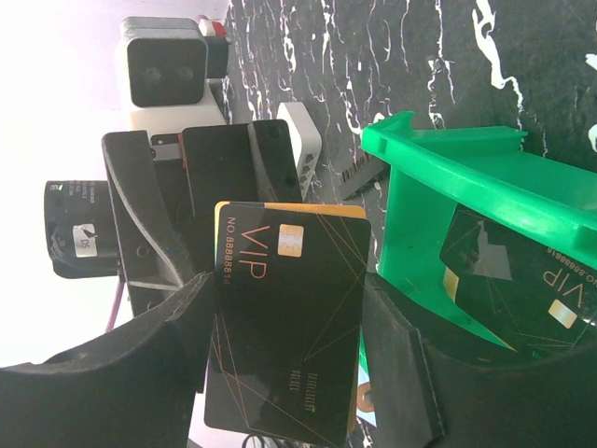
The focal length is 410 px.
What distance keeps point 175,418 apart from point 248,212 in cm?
6.6

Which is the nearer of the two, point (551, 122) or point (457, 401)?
point (457, 401)

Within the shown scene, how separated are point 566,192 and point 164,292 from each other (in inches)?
7.11

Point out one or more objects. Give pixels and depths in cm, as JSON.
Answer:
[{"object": "black VIP credit card", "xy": [290, 318], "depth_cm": 14.4}]

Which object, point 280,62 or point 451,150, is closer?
point 451,150

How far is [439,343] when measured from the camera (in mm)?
78

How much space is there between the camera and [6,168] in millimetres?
862

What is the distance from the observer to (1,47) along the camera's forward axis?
2.446 ft

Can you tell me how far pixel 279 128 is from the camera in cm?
23.1

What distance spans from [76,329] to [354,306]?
0.928 meters

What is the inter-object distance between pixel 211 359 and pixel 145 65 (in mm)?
155

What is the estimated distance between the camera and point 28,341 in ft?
2.797

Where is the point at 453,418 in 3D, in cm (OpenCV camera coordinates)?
(2.4, 3.0, 6.3)

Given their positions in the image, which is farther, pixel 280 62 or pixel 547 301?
pixel 280 62

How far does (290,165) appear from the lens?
22.6 centimetres

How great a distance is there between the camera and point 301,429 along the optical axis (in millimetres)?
149

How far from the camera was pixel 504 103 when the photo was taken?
201 millimetres

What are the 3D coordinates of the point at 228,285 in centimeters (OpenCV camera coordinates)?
(-2.5, 2.1, 14.1)
